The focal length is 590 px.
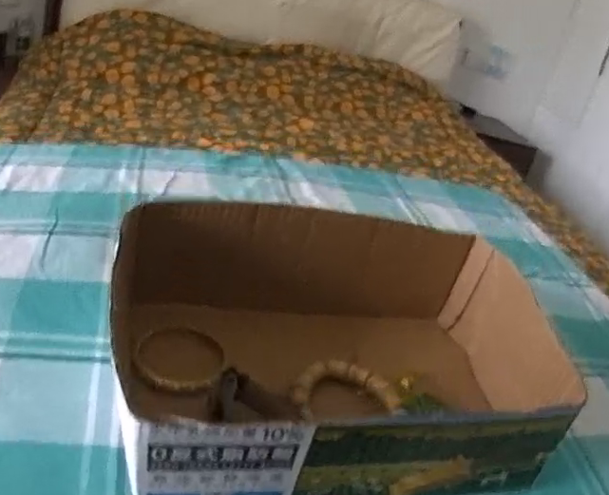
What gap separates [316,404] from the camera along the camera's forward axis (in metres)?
0.394

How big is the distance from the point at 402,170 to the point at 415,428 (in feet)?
5.046

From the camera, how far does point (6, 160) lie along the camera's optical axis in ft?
2.141

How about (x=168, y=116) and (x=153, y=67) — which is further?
(x=153, y=67)

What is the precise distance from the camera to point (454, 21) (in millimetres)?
2462

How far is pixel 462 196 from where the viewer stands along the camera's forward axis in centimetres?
86.2

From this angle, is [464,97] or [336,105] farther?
[464,97]

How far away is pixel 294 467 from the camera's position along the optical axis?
0.292 metres

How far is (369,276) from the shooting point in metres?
0.489

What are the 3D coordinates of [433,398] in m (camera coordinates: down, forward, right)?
(0.110, 0.417, 0.096)

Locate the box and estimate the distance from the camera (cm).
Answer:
(324, 450), 28.9 cm

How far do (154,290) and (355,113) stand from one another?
5.977 feet

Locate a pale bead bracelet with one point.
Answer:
(347, 378)

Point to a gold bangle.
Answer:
[180, 358]

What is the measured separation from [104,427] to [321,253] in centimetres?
21.5

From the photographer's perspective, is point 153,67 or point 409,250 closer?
point 409,250

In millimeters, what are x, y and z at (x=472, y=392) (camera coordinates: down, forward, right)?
(114, 448, 136)

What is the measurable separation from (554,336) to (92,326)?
0.343 m

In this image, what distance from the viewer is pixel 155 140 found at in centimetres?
159.0

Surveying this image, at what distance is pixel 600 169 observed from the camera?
2.460 meters
